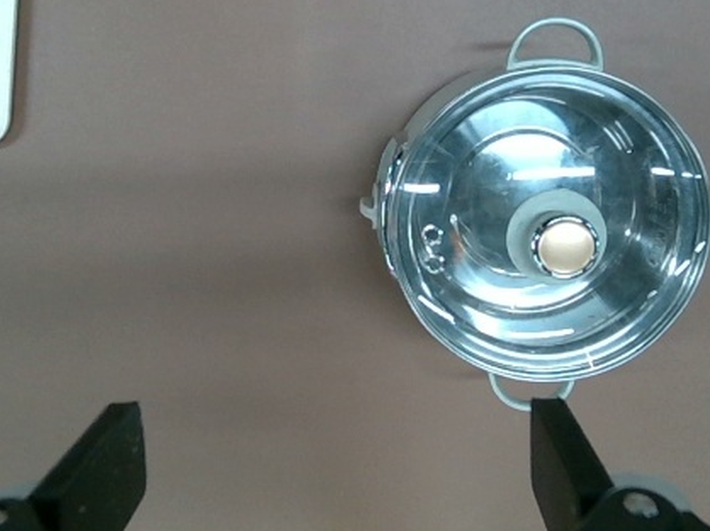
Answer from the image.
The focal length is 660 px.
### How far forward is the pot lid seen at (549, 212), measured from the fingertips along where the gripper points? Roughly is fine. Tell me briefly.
11 inches from the fingertips.

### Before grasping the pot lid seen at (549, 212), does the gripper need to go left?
no

